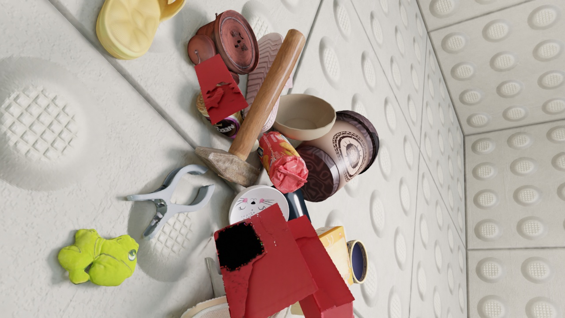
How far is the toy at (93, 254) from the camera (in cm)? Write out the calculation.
Opposite edges: (57, 257), (136, 257)
Physical size across the view ≈ 10.1 cm
Apparent size = 136 - 57 = 79 px
Focal length ≈ 410 px
Distance = focal length * physical size / apparent size = 410 * 10.1 / 79 = 52.4 cm
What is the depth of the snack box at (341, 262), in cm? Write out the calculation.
Opposite edges: (330, 226), (299, 317)
Physical size across the view ≈ 21.8 cm
Apparent size = sqrt((330 - 299)^2 + (317 - 226)^2) = 96 px
Distance = focal length * physical size / apparent size = 410 * 21.8 / 96 = 93.1 cm
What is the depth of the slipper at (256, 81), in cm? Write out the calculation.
Opposite edges: (268, 33), (246, 116)
Physical size across the view ≈ 18.3 cm
Apparent size = sqrt((268 - 246)^2 + (116 - 33)^2) = 86 px
Distance = focal length * physical size / apparent size = 410 * 18.3 / 86 = 87.2 cm
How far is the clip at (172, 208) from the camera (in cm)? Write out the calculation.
Opposite edges: (144, 231), (213, 193)
Physical size across the view ≈ 12.3 cm
Apparent size = sqrt((213 - 144)^2 + (231 - 193)^2) = 79 px
Distance = focal length * physical size / apparent size = 410 * 12.3 / 79 = 63.8 cm
